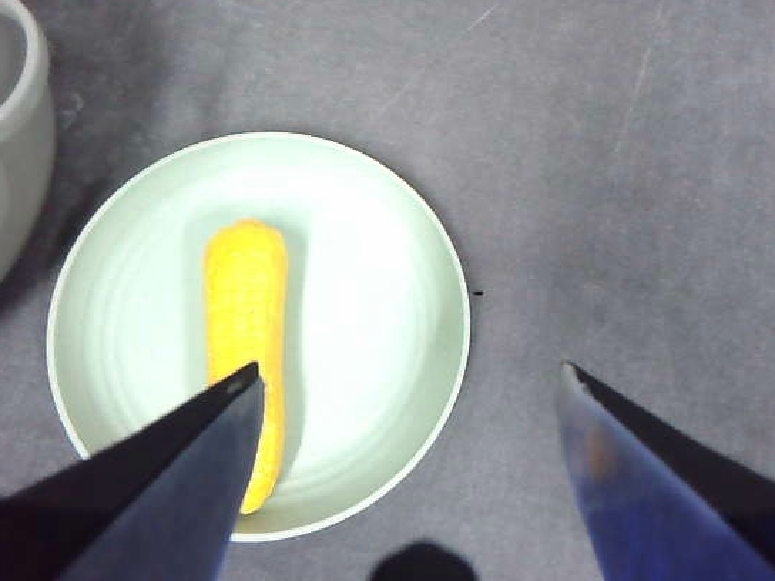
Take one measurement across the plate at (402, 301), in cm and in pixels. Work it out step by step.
Physical span ≈ 20.1 cm
Edges: (84, 228), (441, 426)
Span in the image = √((441 - 84)² + (426 - 228)²) = 408 px
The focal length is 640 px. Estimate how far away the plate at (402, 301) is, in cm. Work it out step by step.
Depth = focal length × physical span / span in the image = 640 × 20.1 / 408 = 31.5 cm
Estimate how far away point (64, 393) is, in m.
0.298
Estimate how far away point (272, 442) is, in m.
0.295
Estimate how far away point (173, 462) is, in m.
0.089
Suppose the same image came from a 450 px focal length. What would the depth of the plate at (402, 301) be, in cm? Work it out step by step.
Depth = focal length × physical span / span in the image = 450 × 20.1 / 408 = 22.2 cm
